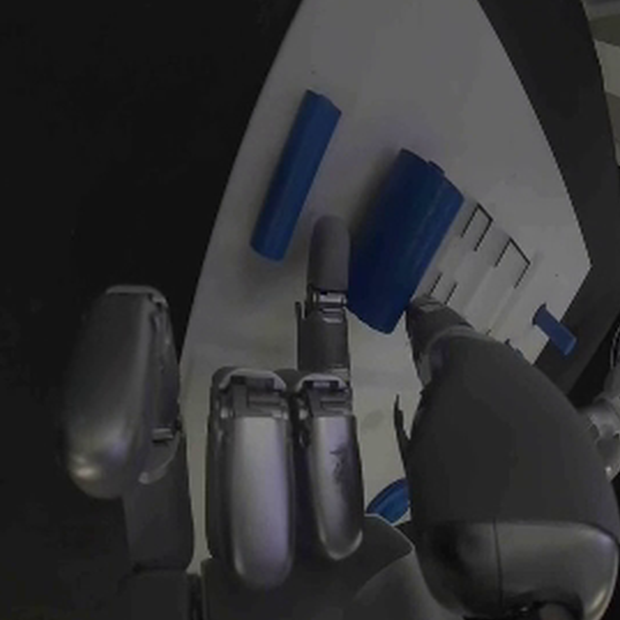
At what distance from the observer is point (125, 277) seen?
4.51 inches

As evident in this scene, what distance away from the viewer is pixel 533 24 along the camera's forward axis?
119 mm

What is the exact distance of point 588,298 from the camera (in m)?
0.32

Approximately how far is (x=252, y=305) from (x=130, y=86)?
86 mm

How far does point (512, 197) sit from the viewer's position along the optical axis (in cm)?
17.0

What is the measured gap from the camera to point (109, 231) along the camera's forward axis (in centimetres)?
10.5

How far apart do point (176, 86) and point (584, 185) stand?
12.20 inches

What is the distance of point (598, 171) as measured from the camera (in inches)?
7.98

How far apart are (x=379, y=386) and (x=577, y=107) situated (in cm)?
22.5

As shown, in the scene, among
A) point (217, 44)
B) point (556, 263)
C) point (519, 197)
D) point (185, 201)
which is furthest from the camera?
point (556, 263)

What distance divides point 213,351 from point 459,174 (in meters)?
0.14

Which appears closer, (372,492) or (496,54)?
(496,54)

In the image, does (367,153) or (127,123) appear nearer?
(127,123)

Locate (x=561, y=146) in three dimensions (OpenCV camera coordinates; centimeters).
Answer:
(17.9, -10.2, 16.9)

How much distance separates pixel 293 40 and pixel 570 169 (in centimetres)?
23.1

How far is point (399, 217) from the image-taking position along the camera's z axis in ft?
0.39

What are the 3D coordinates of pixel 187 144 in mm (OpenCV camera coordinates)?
(-44, -47, 103)

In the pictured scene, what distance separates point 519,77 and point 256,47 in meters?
0.14

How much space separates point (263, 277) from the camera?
135 mm

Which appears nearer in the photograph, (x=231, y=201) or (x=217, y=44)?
(x=217, y=44)

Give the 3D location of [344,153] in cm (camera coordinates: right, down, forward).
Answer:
(1.3, -5.2, 12.2)

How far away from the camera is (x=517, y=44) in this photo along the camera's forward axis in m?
0.12

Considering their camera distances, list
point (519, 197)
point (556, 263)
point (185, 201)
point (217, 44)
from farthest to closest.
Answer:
point (556, 263)
point (519, 197)
point (185, 201)
point (217, 44)
